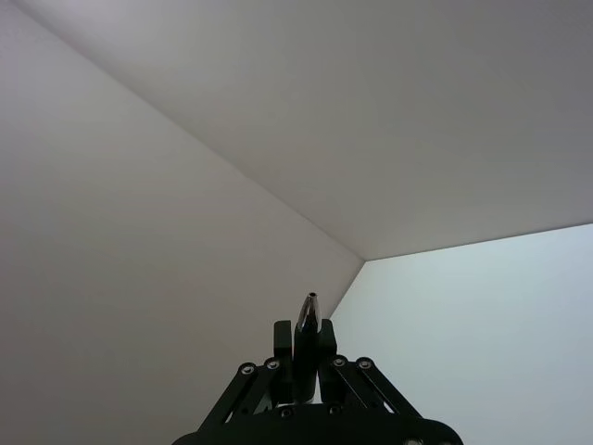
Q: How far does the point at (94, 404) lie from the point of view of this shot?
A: About 65.9 centimeters from the camera.
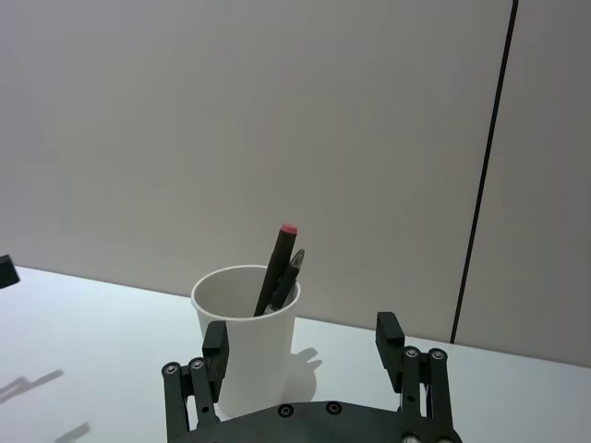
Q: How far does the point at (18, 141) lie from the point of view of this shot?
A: About 49.7 centimeters from the camera.
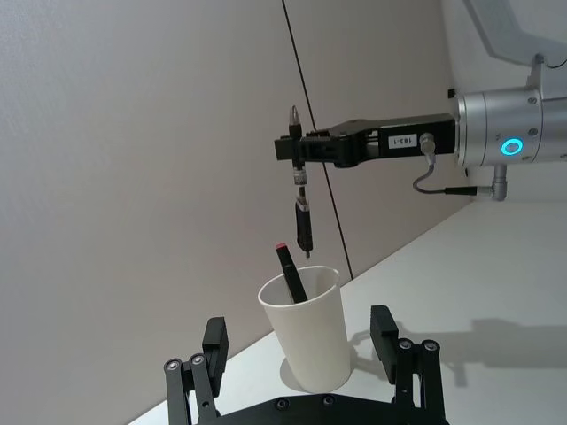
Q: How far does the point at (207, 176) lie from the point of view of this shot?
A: About 44.2 centimeters from the camera.
